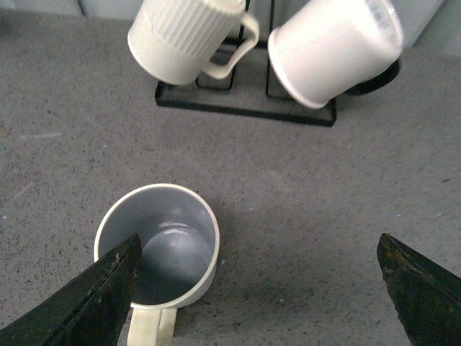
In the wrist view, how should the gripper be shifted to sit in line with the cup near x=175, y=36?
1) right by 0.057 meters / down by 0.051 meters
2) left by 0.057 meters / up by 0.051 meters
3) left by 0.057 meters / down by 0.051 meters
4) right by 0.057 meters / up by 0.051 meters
2)
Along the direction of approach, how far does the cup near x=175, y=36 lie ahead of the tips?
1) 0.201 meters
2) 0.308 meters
1)
